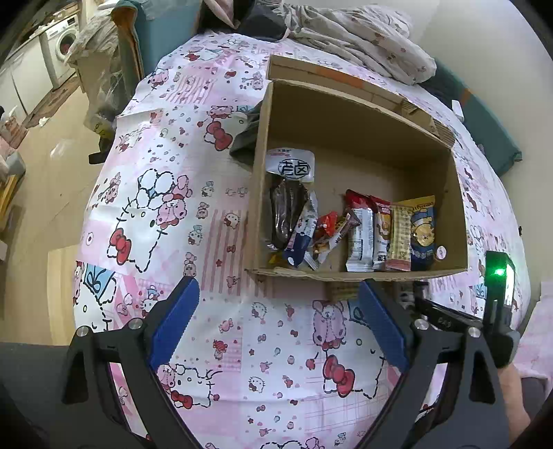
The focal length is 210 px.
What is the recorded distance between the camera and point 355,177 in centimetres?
29.4

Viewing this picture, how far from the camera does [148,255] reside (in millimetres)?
204

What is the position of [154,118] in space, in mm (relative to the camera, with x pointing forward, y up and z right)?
(294, 180, -215)

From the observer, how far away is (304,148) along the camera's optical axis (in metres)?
0.28

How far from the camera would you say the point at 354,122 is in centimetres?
22.8

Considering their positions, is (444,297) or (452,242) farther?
(444,297)

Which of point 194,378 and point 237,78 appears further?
point 237,78

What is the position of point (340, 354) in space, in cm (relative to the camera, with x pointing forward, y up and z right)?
(20.7, -15.6, 7.4)

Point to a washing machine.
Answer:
[62, 48]

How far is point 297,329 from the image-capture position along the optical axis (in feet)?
0.70

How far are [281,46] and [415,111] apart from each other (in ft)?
1.89

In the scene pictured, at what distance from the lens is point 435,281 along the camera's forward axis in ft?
0.90

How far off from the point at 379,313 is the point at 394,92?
82.1 cm

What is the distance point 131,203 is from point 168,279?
0.12 meters

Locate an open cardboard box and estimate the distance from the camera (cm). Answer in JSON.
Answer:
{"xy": [262, 145], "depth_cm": 16.8}

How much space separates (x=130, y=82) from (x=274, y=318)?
54.6cm

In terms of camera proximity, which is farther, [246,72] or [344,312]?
[246,72]

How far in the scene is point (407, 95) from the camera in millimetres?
660

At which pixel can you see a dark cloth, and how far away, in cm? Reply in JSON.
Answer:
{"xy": [245, 138], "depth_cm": 27.6}

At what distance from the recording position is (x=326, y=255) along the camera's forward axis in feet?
0.81

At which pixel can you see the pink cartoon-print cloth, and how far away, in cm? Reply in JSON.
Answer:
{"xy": [172, 214], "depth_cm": 23.3}
